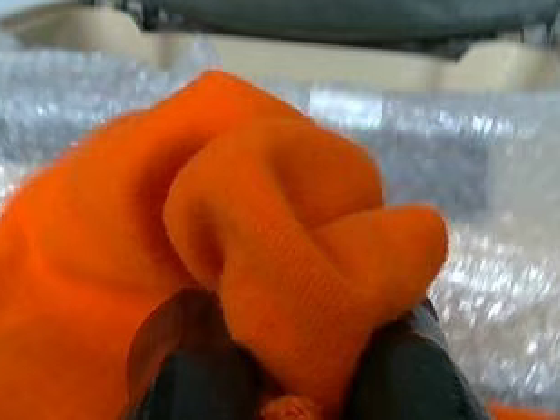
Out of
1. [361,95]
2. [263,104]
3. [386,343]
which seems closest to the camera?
[386,343]

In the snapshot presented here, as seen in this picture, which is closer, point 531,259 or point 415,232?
point 415,232

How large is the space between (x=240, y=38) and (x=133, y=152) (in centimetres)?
61.3

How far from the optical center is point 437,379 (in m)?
0.066

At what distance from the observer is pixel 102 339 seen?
10.2cm

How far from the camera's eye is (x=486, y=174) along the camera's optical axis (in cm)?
34.3

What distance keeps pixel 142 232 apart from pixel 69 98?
0.304 metres

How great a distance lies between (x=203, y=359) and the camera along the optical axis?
0.067m

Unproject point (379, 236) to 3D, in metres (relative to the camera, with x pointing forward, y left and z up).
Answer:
(0.078, -0.010, -0.003)

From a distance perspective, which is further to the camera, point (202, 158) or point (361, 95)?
point (361, 95)

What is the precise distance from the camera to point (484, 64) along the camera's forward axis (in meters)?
0.630

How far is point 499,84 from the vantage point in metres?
0.626

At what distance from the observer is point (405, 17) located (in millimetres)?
643

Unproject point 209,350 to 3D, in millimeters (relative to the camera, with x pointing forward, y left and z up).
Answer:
(69, 7, -13)

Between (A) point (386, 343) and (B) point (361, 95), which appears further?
(B) point (361, 95)

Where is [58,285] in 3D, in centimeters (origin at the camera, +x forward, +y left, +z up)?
(10.8, 3.3, -1.1)

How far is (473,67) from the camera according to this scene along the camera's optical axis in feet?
2.079

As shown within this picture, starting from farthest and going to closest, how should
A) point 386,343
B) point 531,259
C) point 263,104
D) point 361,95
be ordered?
point 361,95 > point 531,259 > point 263,104 > point 386,343

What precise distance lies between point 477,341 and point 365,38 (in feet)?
1.293

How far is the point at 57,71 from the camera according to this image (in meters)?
0.395

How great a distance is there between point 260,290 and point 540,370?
27.6 cm
